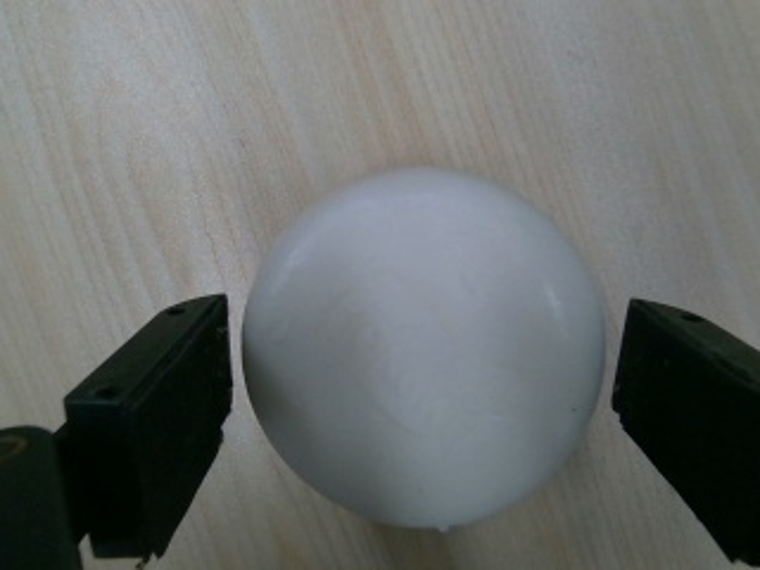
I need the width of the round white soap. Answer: It measures about 6.4 cm.
